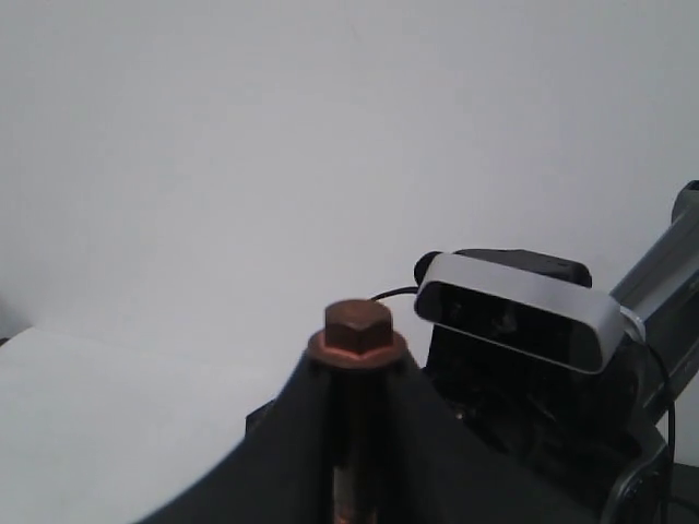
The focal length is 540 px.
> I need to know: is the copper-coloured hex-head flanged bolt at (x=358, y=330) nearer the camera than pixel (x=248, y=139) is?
yes
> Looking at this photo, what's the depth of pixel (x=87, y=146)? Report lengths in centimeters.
approx. 74.5 cm
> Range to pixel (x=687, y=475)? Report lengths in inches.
approx. 25.1 in
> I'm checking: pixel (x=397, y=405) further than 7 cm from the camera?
yes
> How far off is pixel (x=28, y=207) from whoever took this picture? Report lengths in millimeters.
approx. 784 mm
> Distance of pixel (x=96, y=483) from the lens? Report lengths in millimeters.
approx. 500 mm
